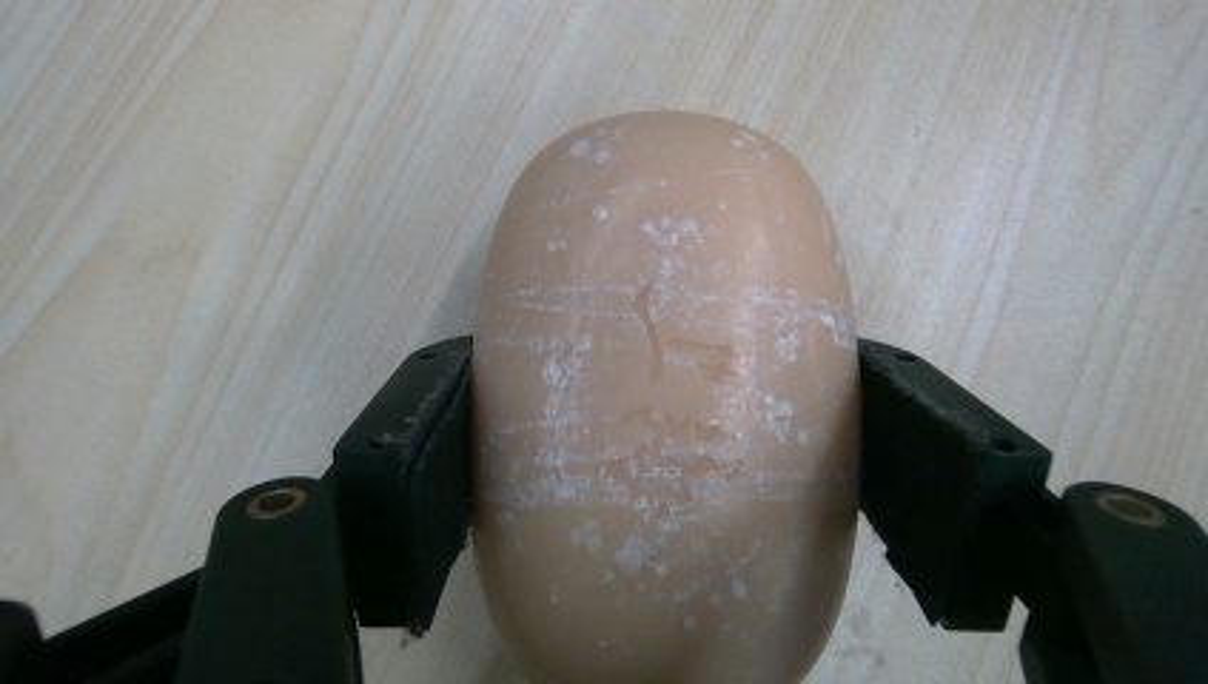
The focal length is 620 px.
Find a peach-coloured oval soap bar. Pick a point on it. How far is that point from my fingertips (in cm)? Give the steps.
Where the fingertips would meet: pixel (657, 383), depth ≈ 11.4 cm
Peach-coloured oval soap bar: pixel (668, 380), depth ≈ 7.4 cm
Ahead = object depth - fingertip depth = 7.4 - 11.4 = -4.0 cm
Right of the fingertips ≈ -0.2 cm
Down from the fingertips ≈ -0.3 cm
Distance = √(ahead² + right² + down²) = √((-4.0)² + (-0.2)² + (-0.3)²) = 4.0 cm
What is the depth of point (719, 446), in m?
0.073
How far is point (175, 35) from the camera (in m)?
0.138
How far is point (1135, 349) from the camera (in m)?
0.125
